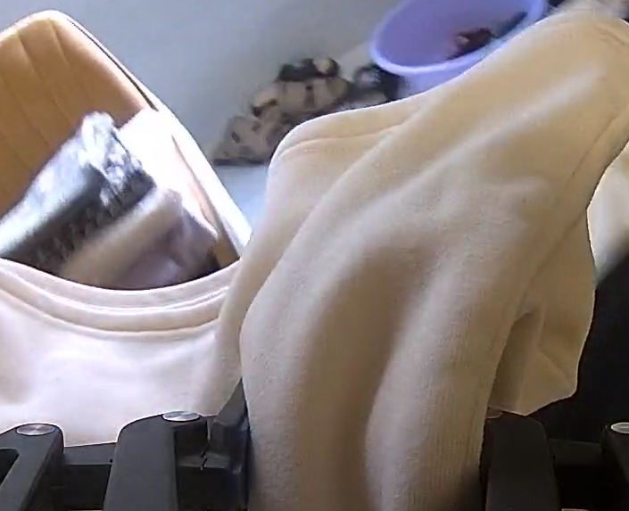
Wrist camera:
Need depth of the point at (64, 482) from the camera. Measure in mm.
The point at (64, 482) sits about 86mm away.
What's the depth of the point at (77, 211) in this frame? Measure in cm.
The point at (77, 211) sits about 60.7cm away.
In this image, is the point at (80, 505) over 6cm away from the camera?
Yep.
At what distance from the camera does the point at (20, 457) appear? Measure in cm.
It's roughly 8.1cm from the lens.
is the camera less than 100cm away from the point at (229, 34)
Nope.
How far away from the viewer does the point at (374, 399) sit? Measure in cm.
10.2cm.
